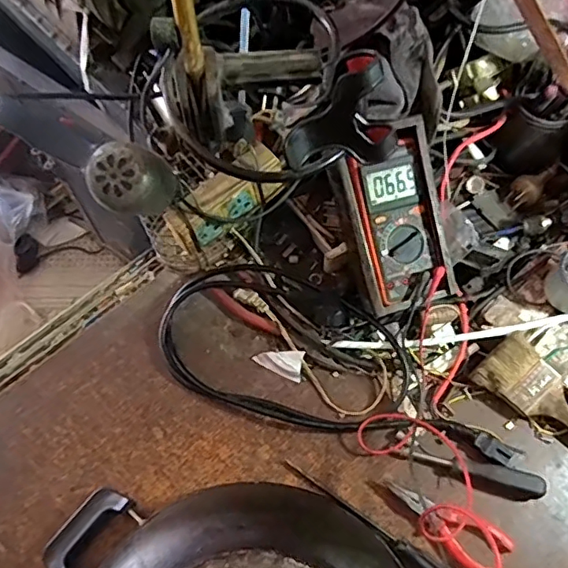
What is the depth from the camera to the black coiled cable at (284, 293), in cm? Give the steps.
Edges: (176, 291), (357, 428)
True size across the line of sight: about 26.5 cm
Size in the image = sqrt((357 - 176)^2 + (428 - 291)^2) = 227 px
Focal length: about 540 px
Depth = focal length * true size / size in the image = 540 * 26.5 / 227 = 63.0 cm
